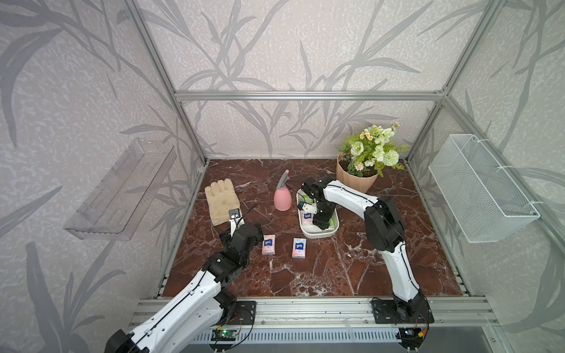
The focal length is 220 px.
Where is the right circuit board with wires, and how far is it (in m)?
(410, 338), 0.735 m
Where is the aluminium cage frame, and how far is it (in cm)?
(400, 314), 66.5 cm
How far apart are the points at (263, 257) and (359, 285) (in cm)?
38.2
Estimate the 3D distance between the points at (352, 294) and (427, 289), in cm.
28.2
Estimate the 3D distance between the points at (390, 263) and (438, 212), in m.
0.609
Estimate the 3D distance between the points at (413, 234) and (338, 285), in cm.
40.7
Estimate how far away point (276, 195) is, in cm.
96.3
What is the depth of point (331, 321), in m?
0.738
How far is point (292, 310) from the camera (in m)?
0.768
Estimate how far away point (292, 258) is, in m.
0.875
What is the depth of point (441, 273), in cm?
83.9
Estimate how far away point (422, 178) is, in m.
1.170
